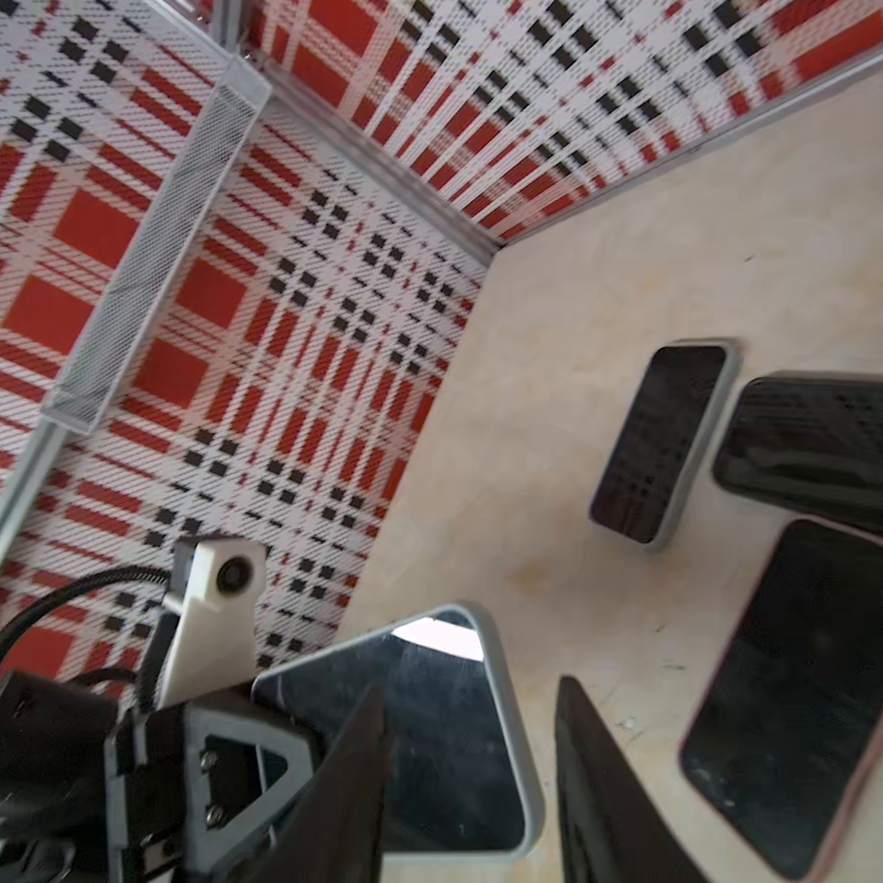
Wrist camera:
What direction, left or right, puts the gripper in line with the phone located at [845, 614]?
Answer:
right
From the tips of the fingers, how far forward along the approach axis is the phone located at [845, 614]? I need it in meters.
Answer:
0.110
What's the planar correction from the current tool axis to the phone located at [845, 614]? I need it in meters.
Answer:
0.183 to the right, then 0.092 down
